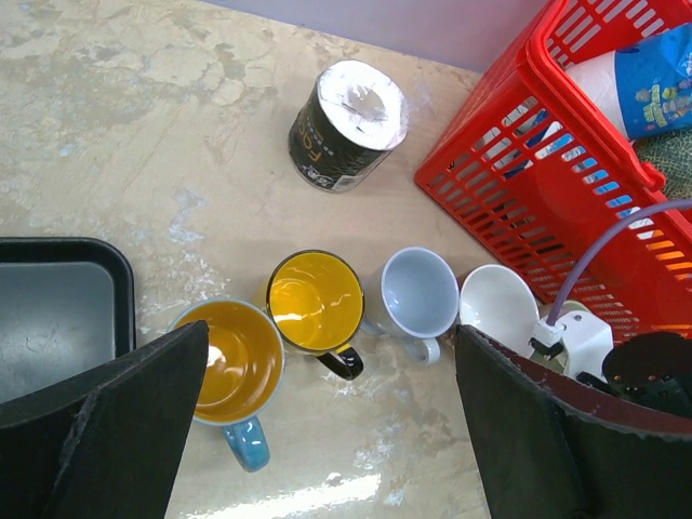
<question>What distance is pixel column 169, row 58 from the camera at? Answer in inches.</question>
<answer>17.6 inches</answer>
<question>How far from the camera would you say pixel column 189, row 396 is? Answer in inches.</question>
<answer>5.1 inches</answer>
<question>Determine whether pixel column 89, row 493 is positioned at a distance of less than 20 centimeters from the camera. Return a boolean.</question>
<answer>true</answer>
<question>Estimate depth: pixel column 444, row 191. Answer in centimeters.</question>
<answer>52.0 centimeters</answer>
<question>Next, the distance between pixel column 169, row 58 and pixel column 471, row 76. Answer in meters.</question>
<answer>0.441 meters</answer>
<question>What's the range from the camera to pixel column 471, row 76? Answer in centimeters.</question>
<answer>65.3 centimeters</answer>
